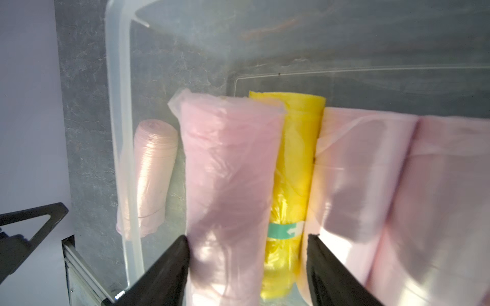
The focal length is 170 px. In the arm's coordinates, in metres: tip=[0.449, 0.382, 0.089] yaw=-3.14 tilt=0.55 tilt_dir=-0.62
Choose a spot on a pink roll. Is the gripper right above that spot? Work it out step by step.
Pink roll: pixel (431, 268)
Going straight down, the gripper lands at: (246, 247)
Error right in the picture ≈ 0.083 m
Error up in the picture ≈ 0.003 m
Picture right, in the arm's axes = (cos(yaw), sin(yaw)) = (cos(-3.14), sin(-3.14)) = (-1.000, -0.002)
Picture up, in the arm's axes = (-sin(yaw), cos(yaw)) = (0.002, -1.000)
Move = error right × picture right + error up × picture up = 0.083 × (-1.000, -0.002) + 0.003 × (0.002, -1.000) = (-0.083, -0.003) m
Target = tip + move = (0.449, 0.382) + (-0.083, -0.003) = (0.366, 0.379) m
Distance to move = √((-0.083)² + (-0.003)²) = 0.083 m
Lined up (within 0.02 m)? 0.083 ≥ 0.02, so no
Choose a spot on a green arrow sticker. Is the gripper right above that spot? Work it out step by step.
Green arrow sticker: pixel (281, 232)
Going straight down, the gripper lands at: (246, 247)
Error right in the picture ≈ 0.013 m
Error up in the picture ≈ -0.002 m
Picture right, in the arm's axes = (cos(yaw), sin(yaw)) = (cos(-3.14), sin(-3.14)) = (-1.000, -0.002)
Picture up, in the arm's axes = (-sin(yaw), cos(yaw)) = (0.002, -1.000)
Move = error right × picture right + error up × picture up = 0.013 × (-1.000, -0.002) + (-0.002) × (0.002, -1.000) = (-0.013, 0.002) m
Target = tip + move = (0.449, 0.382) + (-0.013, 0.002) = (0.436, 0.384) m
Distance to move = √((-0.013)² + 0.002²) = 0.013 m
Lined up (within 0.02 m)? 0.013 < 0.02, so yes
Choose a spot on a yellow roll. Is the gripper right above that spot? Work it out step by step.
Yellow roll: pixel (305, 106)
Going straight down, the gripper lands at: (246, 247)
Error right in the picture ≈ 0.023 m
Error up in the picture ≈ 0.073 m
Picture right, in the arm's axes = (cos(yaw), sin(yaw)) = (cos(-3.14), sin(-3.14)) = (-1.000, -0.002)
Picture up, in the arm's axes = (-sin(yaw), cos(yaw)) = (0.002, -1.000)
Move = error right × picture right + error up × picture up = 0.023 × (-1.000, -0.002) + 0.073 × (0.002, -1.000) = (-0.023, -0.073) m
Target = tip + move = (0.449, 0.382) + (-0.023, -0.073) = (0.426, 0.309) m
Distance to move = √((-0.023)² + (-0.073)²) = 0.077 m
Lined up (within 0.02 m)? 0.077 ≥ 0.02, so no
